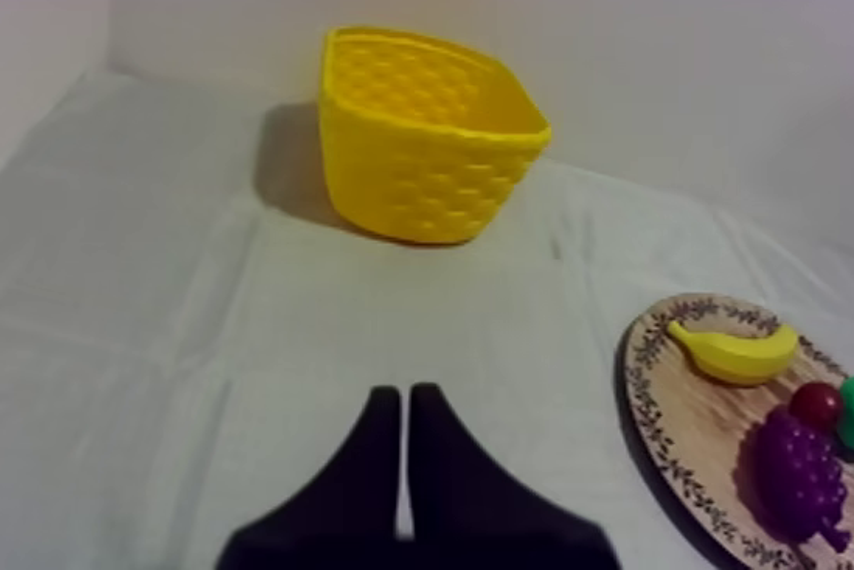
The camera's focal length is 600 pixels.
Which side edge, left or right, could the banana reach with the shorter sideways trip? Answer: right
Poking the banana so it moves toward the image's vertical centre line: right or left side? Answer: right
